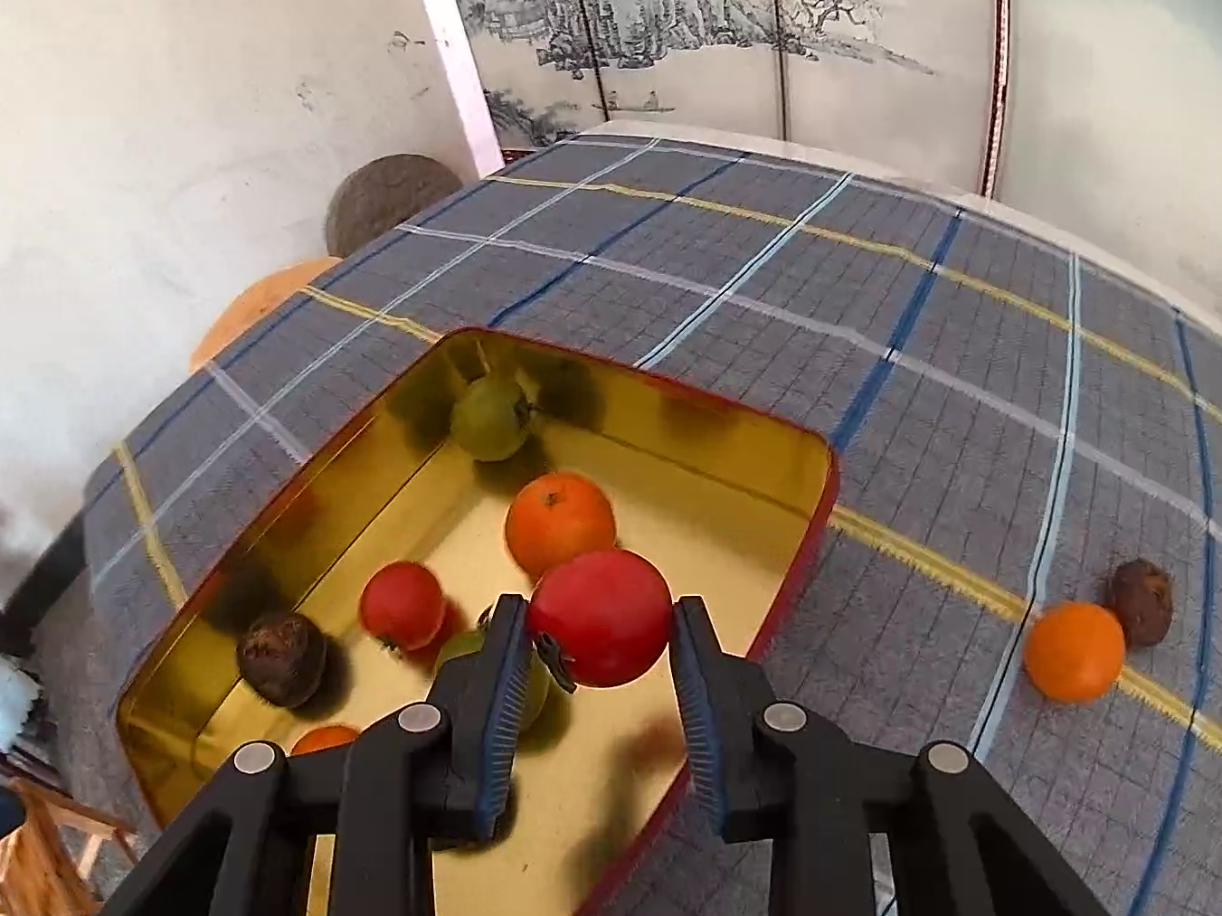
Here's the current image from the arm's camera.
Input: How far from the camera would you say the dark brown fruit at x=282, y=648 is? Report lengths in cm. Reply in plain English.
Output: Along the camera's viewing axis, the dark brown fruit at x=282, y=648 is 17.8 centimeters out.
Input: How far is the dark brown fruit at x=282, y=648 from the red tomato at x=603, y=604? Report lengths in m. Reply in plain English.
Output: The distance of the dark brown fruit at x=282, y=648 from the red tomato at x=603, y=604 is about 0.144 meters.
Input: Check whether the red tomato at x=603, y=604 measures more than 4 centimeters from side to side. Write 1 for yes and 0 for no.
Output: 0
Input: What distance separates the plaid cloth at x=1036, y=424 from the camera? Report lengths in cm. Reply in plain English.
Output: Along the camera's viewing axis, the plaid cloth at x=1036, y=424 is 20.8 centimeters out.
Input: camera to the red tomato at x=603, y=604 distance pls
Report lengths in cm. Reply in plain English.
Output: In camera coordinates, the red tomato at x=603, y=604 has a depth of 10.7 centimeters.
